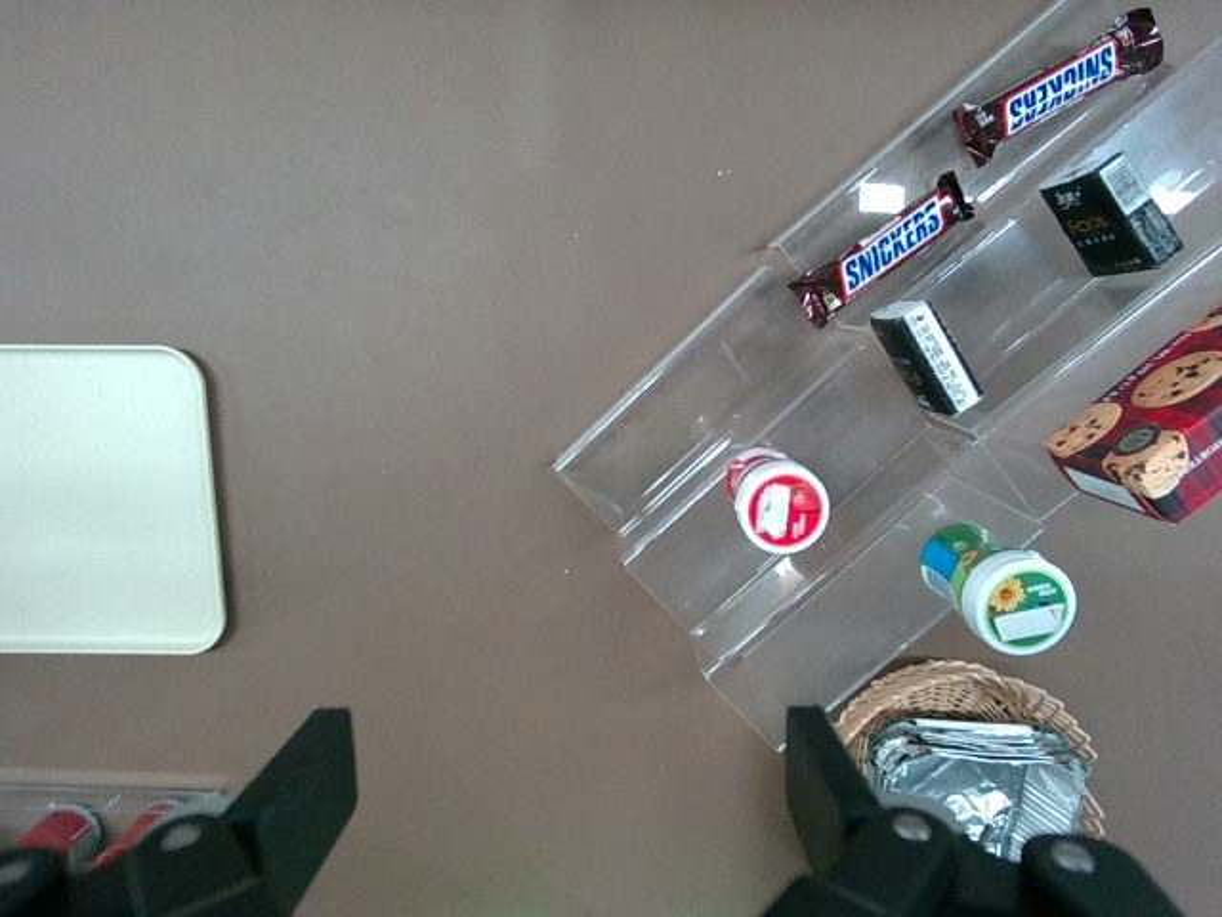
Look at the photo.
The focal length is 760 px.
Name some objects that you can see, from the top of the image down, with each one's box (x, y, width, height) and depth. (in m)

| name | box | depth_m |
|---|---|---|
| clear plastic bin | [556, 0, 666, 747] | 0.528 |
| brown candy bar | [790, 172, 184, 157] | 0.512 |
| small black box | [871, 300, 112, 116] | 0.429 |
| white green jar | [920, 523, 157, 132] | 0.370 |
| wicker basket | [836, 661, 268, 178] | 0.606 |

